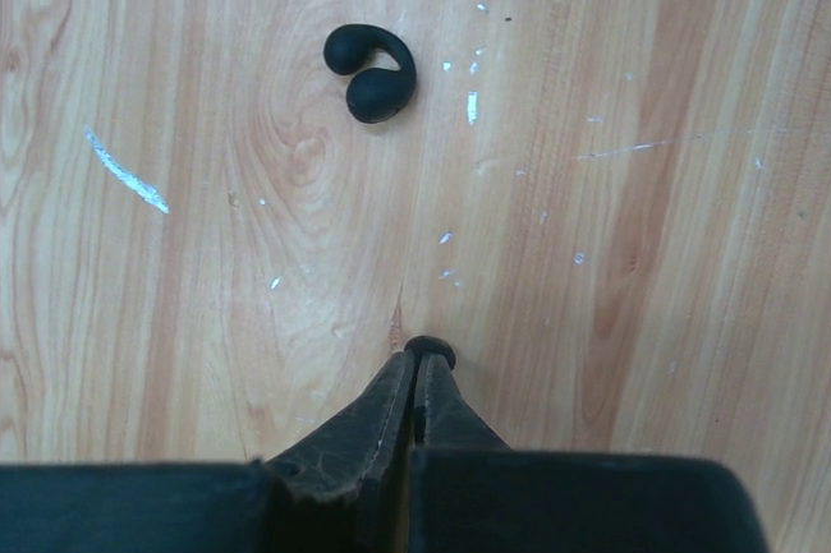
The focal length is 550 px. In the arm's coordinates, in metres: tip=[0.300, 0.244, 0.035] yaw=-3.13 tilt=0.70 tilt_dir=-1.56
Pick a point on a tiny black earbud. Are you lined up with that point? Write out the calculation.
Tiny black earbud: pixel (380, 88)
Going straight down, the gripper lands at: (415, 347)
Offset right in the picture ≈ -0.007 m
Offset up in the picture ≈ 0.074 m
Picture right, in the arm's axes = (cos(yaw), sin(yaw)) = (cos(-3.13), sin(-3.13)) = (-1.000, -0.012)
Picture up, in the arm's axes = (-sin(yaw), cos(yaw)) = (0.012, -1.000)
Move = offset right · picture right + offset up · picture up = -0.007 · (-1.000, -0.012) + 0.074 · (0.012, -1.000) = (0.008, -0.074) m
Goal = tip + move = (0.300, 0.244) + (0.008, -0.074) = (0.308, 0.170) m
Distance to move = √(0.008² + (-0.074)²) = 0.074 m
Lined up (within 0.02 m)? 0.074 ≥ 0.02, so no
